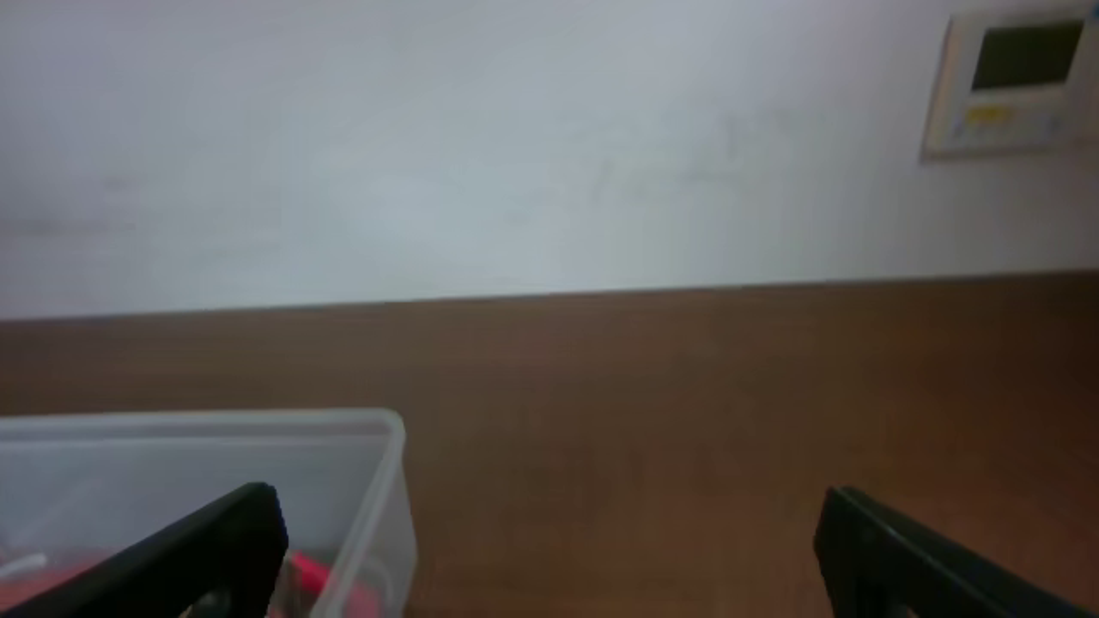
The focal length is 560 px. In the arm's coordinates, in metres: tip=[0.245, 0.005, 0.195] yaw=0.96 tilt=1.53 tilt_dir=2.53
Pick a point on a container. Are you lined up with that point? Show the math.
Container: at (109, 474)
Where the gripper would land if lowered straight down: below the picture
Gap right in the picture ≈ -0.282 m
Gap up in the picture ≈ 0.186 m
Picture right, in the arm's axes = (cos(yaw), sin(yaw)) = (cos(0.96), sin(0.96)) = (0.574, 0.819)
Picture up, in the arm's axes = (-sin(yaw), cos(yaw)) = (-0.819, 0.574)
Move = gap right × picture right + gap up × picture up = -0.282 × (0.574, 0.819) + 0.186 × (-0.819, 0.574) = (-0.314, -0.124) m
Target = tip + move = (0.245, 0.005) + (-0.314, -0.124) = (-0.069, -0.119) m
Length of the move = √((-0.314)² + (-0.124)²) = 0.338 m
Lined up (within 0.02 m)? 0.338 ≥ 0.02, so no
